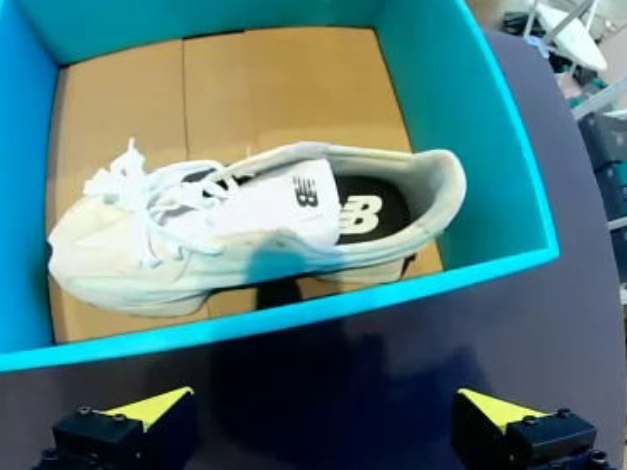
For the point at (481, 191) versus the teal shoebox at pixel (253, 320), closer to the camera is the teal shoebox at pixel (253, 320).
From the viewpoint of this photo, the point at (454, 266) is 0.302 m away.
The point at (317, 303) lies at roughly 0.152 m from the camera.
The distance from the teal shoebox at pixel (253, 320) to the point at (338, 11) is 0.333 m.
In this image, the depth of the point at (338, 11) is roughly 0.328 m.
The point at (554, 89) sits 0.427 m from the camera.
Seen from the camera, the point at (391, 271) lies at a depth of 0.246 m.
